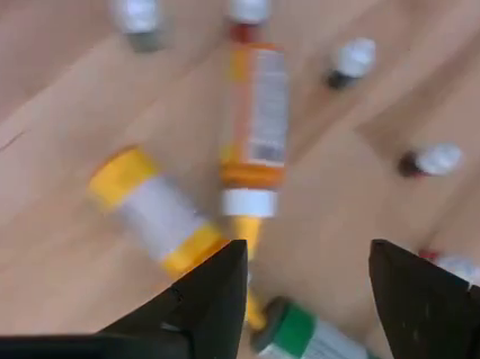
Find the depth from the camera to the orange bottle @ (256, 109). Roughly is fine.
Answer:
0.19 m
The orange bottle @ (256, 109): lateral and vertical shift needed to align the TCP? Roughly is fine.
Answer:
Left 0.03 m, then up 0.03 m
